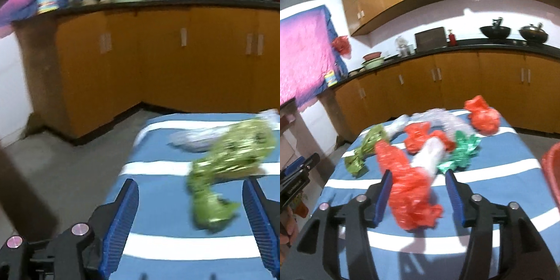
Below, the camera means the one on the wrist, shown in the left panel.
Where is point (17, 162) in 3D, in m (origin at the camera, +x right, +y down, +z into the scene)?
(-0.780, 0.150, 1.342)

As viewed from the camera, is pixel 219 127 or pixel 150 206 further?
pixel 219 127

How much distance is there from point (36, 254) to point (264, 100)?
4.099 ft

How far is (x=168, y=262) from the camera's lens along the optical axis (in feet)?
0.70

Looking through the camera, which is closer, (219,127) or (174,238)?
(174,238)

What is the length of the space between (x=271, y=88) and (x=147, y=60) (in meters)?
0.79

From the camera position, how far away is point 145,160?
36.2cm

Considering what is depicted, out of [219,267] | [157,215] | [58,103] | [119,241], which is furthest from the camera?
[58,103]

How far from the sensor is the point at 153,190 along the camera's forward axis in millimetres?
305

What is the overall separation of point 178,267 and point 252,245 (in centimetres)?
8.0

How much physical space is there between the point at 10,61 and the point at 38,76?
0.29 metres

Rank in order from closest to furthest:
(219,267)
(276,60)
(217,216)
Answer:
1. (219,267)
2. (217,216)
3. (276,60)

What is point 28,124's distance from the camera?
5.244 ft

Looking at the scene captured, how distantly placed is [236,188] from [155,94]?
131.7 centimetres

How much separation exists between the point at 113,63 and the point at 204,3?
0.63 meters

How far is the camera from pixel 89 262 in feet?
0.23

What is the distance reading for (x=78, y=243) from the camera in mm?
75

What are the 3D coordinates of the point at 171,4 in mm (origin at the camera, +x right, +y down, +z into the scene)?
(152, -764, 1173)

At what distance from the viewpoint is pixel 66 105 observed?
4.078 feet

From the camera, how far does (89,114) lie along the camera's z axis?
1.36 m

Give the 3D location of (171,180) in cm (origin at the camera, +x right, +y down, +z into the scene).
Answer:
(4.2, 5.5, 31.8)

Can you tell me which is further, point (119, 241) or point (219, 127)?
point (219, 127)

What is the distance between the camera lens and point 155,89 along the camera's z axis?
1532 mm
